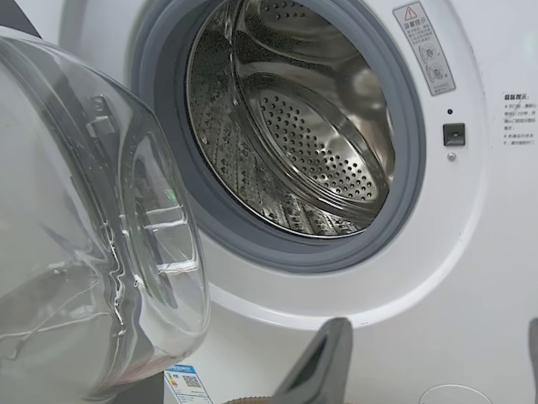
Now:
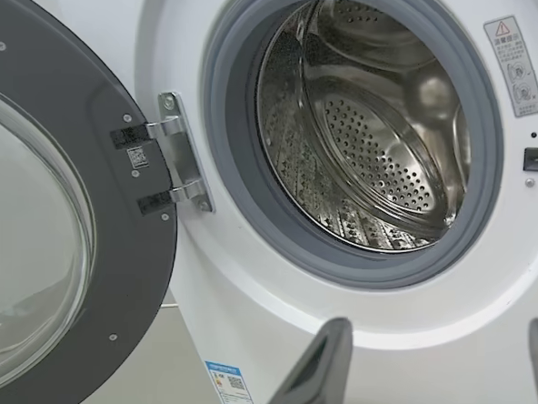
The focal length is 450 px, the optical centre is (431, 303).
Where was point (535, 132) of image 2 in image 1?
[451, 108]
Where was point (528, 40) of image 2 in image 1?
[434, 23]
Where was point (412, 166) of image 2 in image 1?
[352, 158]
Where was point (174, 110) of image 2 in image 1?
[102, 110]
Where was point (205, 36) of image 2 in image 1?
[128, 35]
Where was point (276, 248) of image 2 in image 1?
[218, 241]
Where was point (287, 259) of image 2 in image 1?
[230, 251]
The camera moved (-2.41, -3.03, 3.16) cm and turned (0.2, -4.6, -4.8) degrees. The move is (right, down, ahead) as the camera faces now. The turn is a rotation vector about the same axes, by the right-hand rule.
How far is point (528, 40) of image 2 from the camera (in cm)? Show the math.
In image 1: (434, 23)
Lens distortion: small
With the camera's turn undone = (434, 23) rotated by (-0.2, 4.6, 4.8) degrees = (494, 26)
Parallax in x = 494 - 528 = -34 px
Pixels from centre = 494 - 431 = 63 px
Depth = (focal length × move right - pixels from centre × move ahead) / parallax = (450 × (-2.41) - 63 × 3.16) / (-34) = (-1084.5 - 199.08) / (-34) = -1283.58 / (-34) = 37.8 cm
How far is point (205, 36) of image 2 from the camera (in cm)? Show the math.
In image 1: (128, 35)
Lens distortion: too large to triangulate
Estimated depth ≈ 45.8 cm
